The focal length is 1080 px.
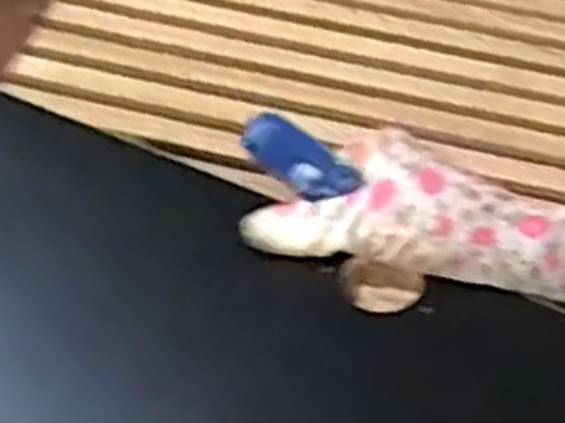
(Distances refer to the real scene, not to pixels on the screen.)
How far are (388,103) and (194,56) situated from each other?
0.143 m

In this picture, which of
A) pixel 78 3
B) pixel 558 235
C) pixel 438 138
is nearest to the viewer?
pixel 558 235

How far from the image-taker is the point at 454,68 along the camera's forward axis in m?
0.769

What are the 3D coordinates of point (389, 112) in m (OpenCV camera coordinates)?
(0.073, -0.068, 0.735)

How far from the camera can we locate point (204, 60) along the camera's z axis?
0.765 m

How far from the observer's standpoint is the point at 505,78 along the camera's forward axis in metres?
0.757

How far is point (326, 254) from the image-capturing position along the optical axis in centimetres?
47.4

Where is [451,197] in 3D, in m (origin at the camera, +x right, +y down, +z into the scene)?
(0.072, -0.006, 0.456)

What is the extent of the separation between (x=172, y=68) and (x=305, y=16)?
0.361 ft

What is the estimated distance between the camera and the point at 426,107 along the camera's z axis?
73.6 cm

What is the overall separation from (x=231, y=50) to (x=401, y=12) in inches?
5.22

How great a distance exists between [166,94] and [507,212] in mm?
351

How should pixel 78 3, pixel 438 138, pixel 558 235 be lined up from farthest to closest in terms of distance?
pixel 78 3, pixel 438 138, pixel 558 235

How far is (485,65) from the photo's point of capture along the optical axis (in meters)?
0.765

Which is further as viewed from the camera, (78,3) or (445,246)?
(78,3)

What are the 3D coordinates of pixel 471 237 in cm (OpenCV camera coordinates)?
(8.0, 1.1, 45.3)

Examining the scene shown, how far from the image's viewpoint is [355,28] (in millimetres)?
787

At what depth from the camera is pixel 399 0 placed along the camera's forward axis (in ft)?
2.662

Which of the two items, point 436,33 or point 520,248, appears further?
point 436,33

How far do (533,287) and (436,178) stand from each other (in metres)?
0.062

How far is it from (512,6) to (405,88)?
130mm

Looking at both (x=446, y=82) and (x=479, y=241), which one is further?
(x=446, y=82)

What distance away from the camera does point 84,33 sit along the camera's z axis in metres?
0.785
